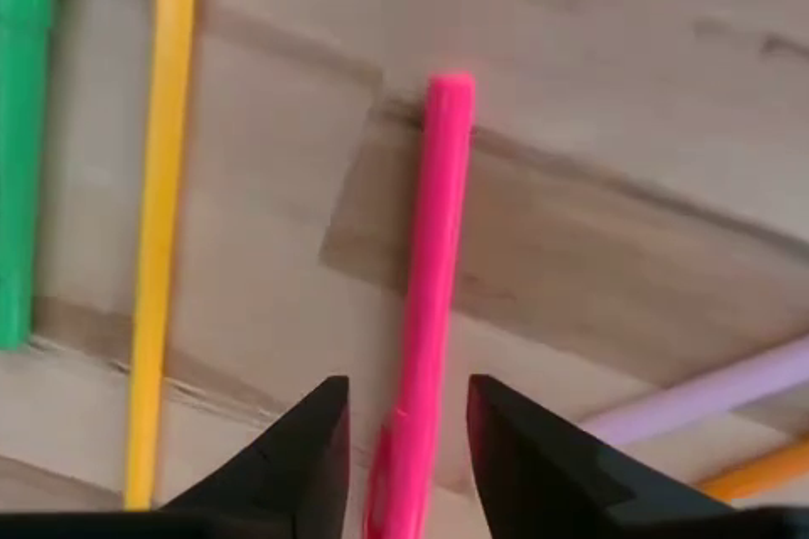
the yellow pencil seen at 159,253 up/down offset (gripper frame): up 2.4 cm
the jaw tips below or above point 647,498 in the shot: above
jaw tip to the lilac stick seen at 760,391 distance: 8.8 cm
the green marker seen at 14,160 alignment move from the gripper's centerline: left 8.2 cm / up 4.4 cm
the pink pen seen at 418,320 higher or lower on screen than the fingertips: higher
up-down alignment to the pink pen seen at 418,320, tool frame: up 0.8 cm
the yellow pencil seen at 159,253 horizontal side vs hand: left
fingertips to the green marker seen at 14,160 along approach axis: 1.9 cm
